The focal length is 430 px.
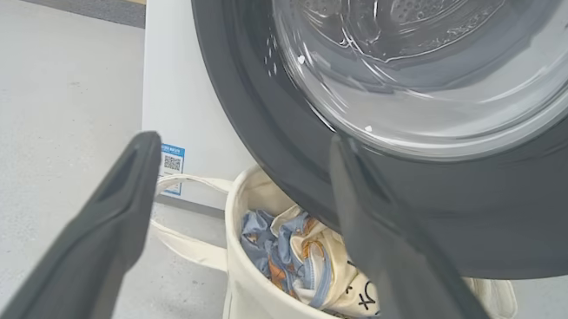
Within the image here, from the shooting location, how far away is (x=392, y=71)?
54.5 centimetres

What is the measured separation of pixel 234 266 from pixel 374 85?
282mm

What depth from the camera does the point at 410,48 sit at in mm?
522

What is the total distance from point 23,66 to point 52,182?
41.9 centimetres

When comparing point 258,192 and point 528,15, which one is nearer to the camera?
point 528,15

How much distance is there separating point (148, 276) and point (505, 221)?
49.8 cm

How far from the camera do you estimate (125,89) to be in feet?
3.25

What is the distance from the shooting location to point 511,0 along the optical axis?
45.5 cm

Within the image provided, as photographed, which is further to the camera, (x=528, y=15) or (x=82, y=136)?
(x=82, y=136)

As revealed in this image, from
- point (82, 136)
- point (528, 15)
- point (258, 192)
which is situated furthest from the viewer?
point (82, 136)

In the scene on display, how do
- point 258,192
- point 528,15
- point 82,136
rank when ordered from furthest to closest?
point 82,136
point 258,192
point 528,15

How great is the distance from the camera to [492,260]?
38.4 cm

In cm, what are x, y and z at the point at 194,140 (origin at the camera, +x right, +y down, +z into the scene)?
(-13.8, -2.7, 64.3)

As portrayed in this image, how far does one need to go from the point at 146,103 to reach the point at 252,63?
0.19 metres

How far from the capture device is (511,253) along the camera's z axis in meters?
0.37

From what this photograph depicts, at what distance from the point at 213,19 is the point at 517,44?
348 millimetres

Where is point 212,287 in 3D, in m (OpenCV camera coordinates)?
(-0.110, 0.191, 0.666)

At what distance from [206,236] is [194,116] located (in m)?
0.20

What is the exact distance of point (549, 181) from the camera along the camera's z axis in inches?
13.67

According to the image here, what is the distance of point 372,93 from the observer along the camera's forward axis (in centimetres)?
55.7

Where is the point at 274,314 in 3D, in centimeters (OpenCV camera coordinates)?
(-1.2, 16.0, 46.8)

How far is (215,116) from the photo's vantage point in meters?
0.61

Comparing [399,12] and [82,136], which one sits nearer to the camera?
[399,12]
